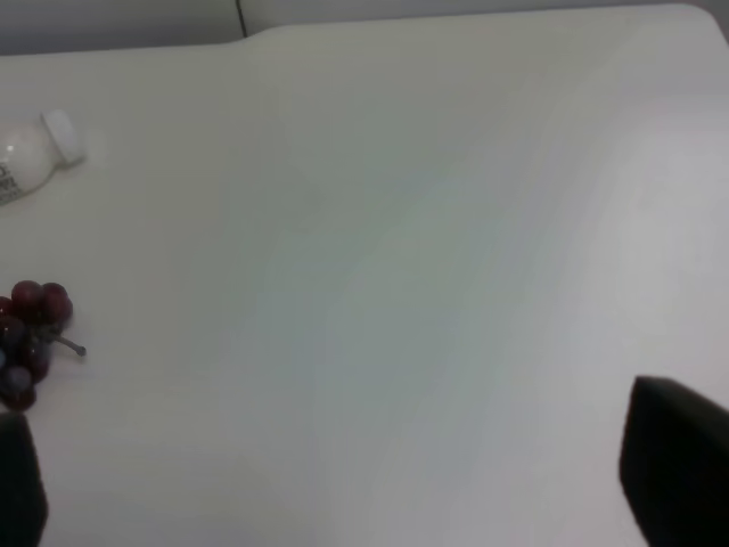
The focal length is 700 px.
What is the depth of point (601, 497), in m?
0.357
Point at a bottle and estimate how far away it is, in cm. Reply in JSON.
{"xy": [39, 147], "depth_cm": 48.8}
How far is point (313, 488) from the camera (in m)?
0.367
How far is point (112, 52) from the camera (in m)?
0.592
